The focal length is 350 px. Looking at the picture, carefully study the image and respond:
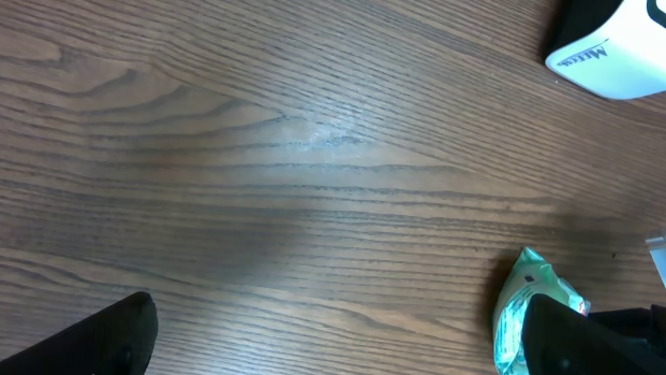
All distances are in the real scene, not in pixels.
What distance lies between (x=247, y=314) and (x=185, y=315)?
0.04 metres

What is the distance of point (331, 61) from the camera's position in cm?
23.7

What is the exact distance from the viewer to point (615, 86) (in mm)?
266

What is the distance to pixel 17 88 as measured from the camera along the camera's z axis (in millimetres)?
198

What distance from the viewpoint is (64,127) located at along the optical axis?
0.675ft

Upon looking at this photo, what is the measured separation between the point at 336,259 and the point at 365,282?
0.03 meters

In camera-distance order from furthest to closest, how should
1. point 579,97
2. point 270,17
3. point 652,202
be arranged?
point 652,202
point 579,97
point 270,17

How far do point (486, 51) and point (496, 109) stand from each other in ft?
0.14

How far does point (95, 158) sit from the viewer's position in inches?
8.31

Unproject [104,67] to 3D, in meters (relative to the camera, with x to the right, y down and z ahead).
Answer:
(-0.136, -0.072, 0.207)

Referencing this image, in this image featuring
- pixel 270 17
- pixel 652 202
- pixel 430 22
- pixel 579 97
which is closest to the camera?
pixel 270 17

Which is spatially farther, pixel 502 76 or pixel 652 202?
pixel 652 202

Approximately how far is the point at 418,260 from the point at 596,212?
176 mm

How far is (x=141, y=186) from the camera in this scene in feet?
0.72

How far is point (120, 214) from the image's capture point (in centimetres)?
21.8

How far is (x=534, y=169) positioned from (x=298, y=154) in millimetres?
196

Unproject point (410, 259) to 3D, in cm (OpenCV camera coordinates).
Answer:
(6.0, 5.5, 26.8)

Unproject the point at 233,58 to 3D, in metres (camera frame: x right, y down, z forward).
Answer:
(-0.064, -0.082, 0.223)

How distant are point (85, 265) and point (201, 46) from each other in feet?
0.51

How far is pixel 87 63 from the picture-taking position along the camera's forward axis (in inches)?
8.05

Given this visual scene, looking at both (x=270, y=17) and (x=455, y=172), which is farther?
(x=455, y=172)

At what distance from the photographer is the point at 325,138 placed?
24.2cm

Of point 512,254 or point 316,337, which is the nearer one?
point 316,337
